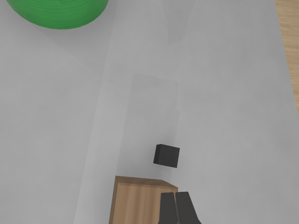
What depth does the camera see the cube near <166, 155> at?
18.6 centimeters
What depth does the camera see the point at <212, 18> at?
25.6 centimeters
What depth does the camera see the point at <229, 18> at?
26.2 centimeters
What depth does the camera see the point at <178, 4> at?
24.9 centimeters
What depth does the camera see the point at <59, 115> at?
19.1 centimeters
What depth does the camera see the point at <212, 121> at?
22.6 centimeters
